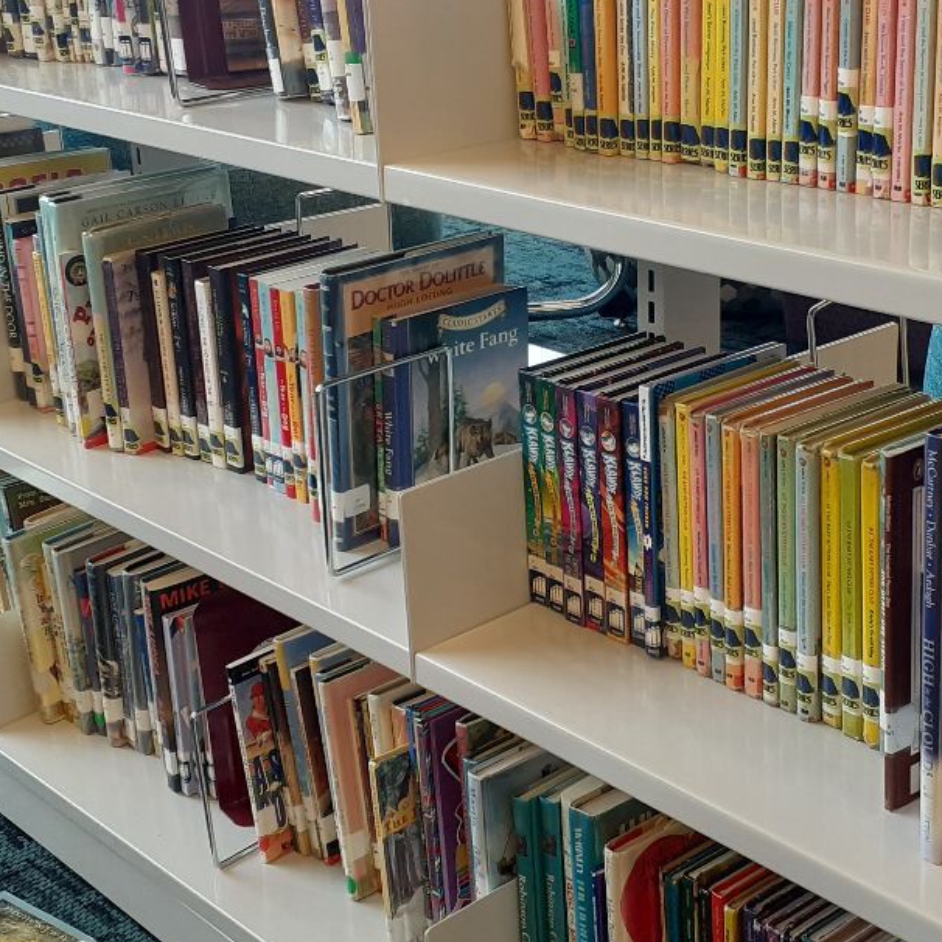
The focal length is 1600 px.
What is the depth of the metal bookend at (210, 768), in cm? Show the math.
Opposite edges: (191, 656), (225, 866)
True size ≈ 24.3 cm
Size in the image = √((225 - 191)² + (866 - 656)²) = 213 px
Depth = focal length × true size / size in the image = 1600 × 24.3 / 213 = 182.5 cm
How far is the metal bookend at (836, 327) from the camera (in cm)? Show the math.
Opposite edges: (802, 322), (920, 362)
True size ≈ 13.3 cm
Size in the image = √((920 - 802)² + (362 - 322)²) = 125 px
Depth = focal length × true size / size in the image = 1600 × 13.3 / 125 = 170.2 cm
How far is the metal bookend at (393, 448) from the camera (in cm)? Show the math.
Opposite edges: (383, 362), (387, 554)
True size ≈ 18.6 cm
Size in the image = √((387 - 383)² + (554 - 362)²) = 192 px
Depth = focal length × true size / size in the image = 1600 × 18.6 / 192 = 155.0 cm
